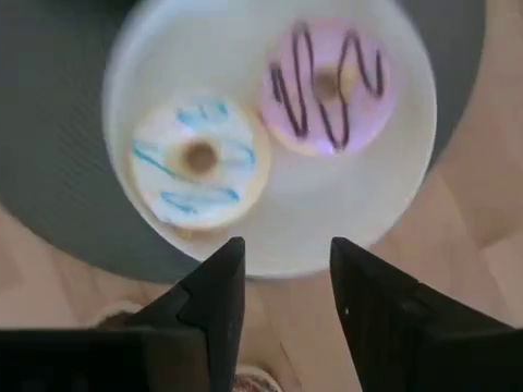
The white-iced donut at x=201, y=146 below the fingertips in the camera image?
No.
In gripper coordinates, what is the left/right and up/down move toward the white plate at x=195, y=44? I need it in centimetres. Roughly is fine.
To line the gripper up with the white plate at x=195, y=44 in its own frame, it should move 5 cm to the left and 7 cm up.
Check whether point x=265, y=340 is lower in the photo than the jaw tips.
Yes.
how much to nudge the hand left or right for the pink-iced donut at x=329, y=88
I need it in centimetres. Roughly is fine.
With respect to the gripper tips, the lateral displacement of the pink-iced donut at x=329, y=88 is 3 cm to the right.
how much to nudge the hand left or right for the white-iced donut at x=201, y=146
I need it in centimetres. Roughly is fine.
With respect to the gripper tips, the lateral displacement of the white-iced donut at x=201, y=146 is 5 cm to the left.
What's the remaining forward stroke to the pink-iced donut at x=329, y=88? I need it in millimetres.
Depth-wise, along the approach, the pink-iced donut at x=329, y=88 lies in front of the fingers by 118 mm.
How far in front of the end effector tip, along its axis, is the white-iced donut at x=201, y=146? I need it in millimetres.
The forward offset of the white-iced donut at x=201, y=146 from the gripper's fingertips along the approach axis is 106 mm.
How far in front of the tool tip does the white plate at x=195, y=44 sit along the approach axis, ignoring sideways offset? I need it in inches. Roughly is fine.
The approach-axis offset between the TCP and the white plate at x=195, y=44 is 6 in.
